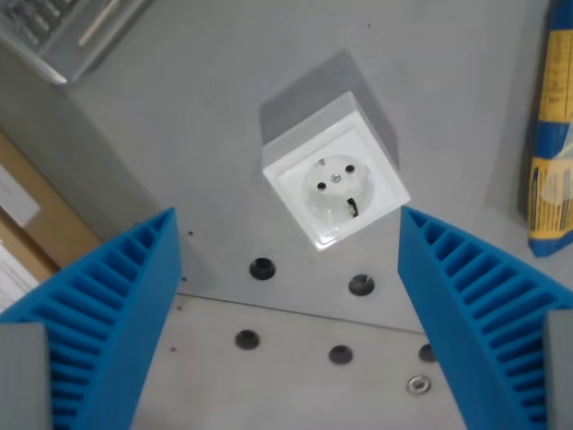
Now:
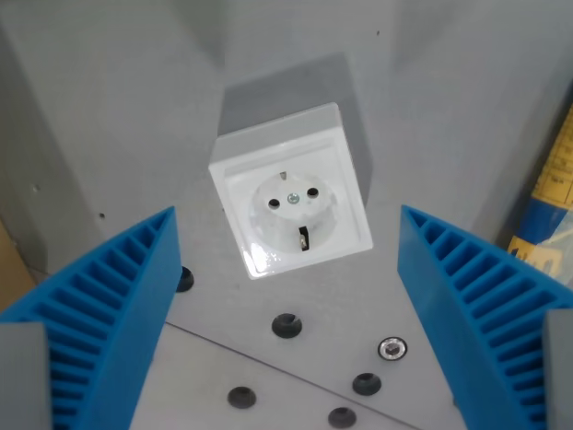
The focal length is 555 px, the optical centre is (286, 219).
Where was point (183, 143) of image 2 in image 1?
[238, 158]
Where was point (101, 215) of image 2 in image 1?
[190, 233]
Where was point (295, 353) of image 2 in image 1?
[375, 306]
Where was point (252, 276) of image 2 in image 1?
[319, 249]
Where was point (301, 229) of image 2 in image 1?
[349, 201]
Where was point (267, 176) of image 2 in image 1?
[310, 166]
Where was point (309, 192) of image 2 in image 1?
[347, 169]
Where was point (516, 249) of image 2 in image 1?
[537, 168]
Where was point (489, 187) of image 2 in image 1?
[500, 122]
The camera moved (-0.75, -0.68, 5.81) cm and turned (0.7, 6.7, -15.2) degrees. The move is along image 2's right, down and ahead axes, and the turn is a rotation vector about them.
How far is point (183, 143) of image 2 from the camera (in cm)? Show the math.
Match in image 1: (238, 158)
Lens distortion: small
With the camera's turn undone = (238, 158) rotated by (-0.7, -6.7, 15.2) degrees = (190, 145)
Parallax in x = 190 − 183 = 7 px, too small to triangulate
Depth by eye ≈ 28.7 cm
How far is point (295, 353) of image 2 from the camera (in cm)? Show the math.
Match in image 1: (375, 306)
Lens distortion: small
With the camera's turn undone = (375, 306) rotated by (-0.7, -6.7, 15.2) degrees = (284, 324)
Parallax in y = 324 − 353 = -29 px
Pixels from centre = 324 − 219 = 105 px
Depth = (focal length × move down − pixels from centre × move ahead) / parallax = (555 × (-0.68) − 105 × 5.81) / (-29) = (-377.4 − 610.05) / (-29) = -987.45 / (-29) = 34.1 cm
